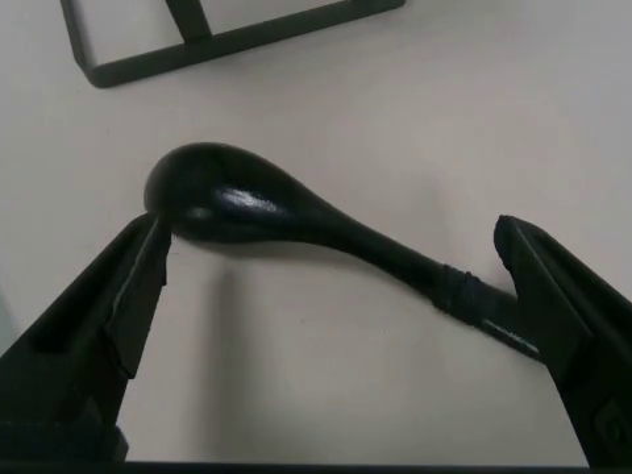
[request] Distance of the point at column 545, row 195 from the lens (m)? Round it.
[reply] About 0.15 meters.
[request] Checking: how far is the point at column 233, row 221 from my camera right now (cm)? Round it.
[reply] The camera is 13 centimeters from the point at column 233, row 221.
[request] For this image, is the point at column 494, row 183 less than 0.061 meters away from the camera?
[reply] no
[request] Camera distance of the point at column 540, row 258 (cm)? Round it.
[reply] 10 centimeters.
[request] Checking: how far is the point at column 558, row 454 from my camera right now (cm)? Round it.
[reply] 12 centimeters from the camera.
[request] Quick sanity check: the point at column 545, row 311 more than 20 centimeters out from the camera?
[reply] no
